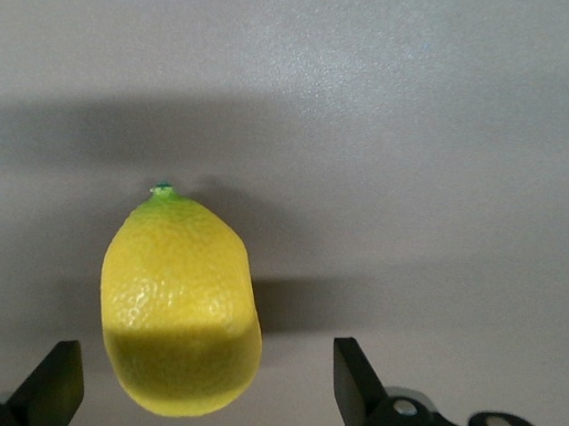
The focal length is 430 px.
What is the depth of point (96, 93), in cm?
18.7
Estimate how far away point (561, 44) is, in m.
0.181
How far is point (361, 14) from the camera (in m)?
0.179
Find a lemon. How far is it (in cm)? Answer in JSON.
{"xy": [179, 311], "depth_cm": 14.7}
